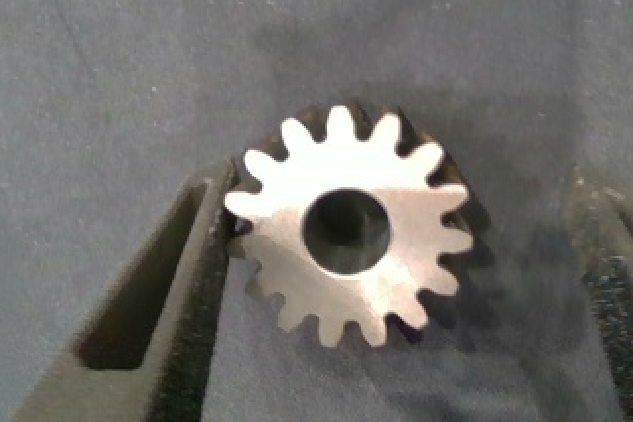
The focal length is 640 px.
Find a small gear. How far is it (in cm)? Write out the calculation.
Position in the image: (330, 265)
Opposite edges: (282, 139), (427, 321)
Apparent span = √((427 - 282)² + (321 - 139)²) = 233 px
Real span ≈ 4.2 cm
Depth = focal length · real span / apparent span = 640 · 4.2 / 233 = 11.5 cm
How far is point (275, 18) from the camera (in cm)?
12.7
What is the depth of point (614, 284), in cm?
9.9
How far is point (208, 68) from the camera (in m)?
0.130
